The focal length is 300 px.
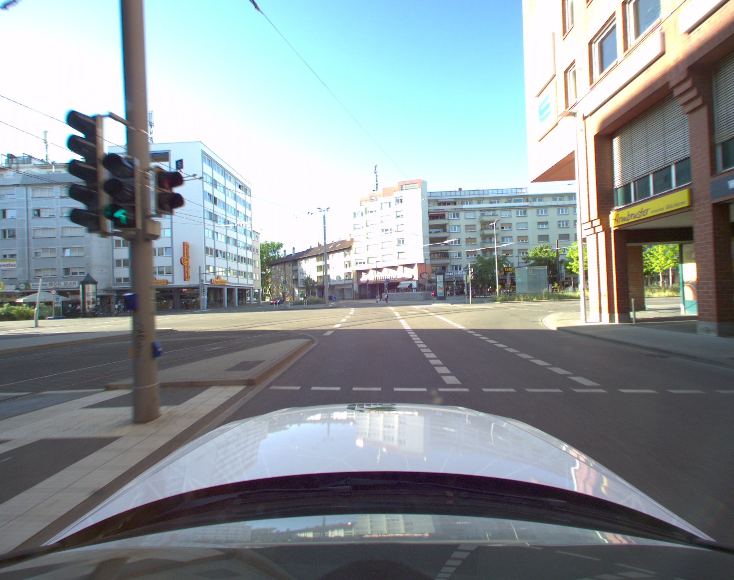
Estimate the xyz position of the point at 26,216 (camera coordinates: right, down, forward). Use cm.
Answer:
(-4805, -1029, 4232)

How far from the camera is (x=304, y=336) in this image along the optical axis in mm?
11128

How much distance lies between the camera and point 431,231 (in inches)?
2447

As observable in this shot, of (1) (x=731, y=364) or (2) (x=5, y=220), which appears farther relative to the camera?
(2) (x=5, y=220)

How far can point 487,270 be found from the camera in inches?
1907

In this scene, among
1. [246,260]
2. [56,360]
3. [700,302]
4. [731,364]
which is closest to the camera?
[731,364]

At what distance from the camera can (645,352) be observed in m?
7.38

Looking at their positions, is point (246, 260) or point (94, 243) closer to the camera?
point (94, 243)

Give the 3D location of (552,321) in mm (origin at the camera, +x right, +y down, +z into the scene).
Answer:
(8131, 1367, 13031)

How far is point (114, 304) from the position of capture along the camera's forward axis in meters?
45.2

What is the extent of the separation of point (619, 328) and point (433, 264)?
54.9m

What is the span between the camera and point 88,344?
1127 cm

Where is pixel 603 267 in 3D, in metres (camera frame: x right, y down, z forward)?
(9.50, -0.90, 11.95)

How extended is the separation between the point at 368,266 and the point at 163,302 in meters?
38.6

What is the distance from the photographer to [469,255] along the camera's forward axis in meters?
67.7

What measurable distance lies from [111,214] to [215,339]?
28.1 ft

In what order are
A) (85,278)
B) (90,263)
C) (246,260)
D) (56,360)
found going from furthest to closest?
(246,260) > (90,263) > (85,278) > (56,360)

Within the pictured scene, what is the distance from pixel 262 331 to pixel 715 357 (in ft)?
45.2

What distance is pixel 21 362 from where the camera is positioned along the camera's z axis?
26.5 ft

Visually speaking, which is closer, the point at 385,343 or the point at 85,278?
the point at 385,343

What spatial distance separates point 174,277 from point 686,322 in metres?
52.5

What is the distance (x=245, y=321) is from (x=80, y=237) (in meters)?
40.8

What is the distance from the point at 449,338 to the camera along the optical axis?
9.83 metres
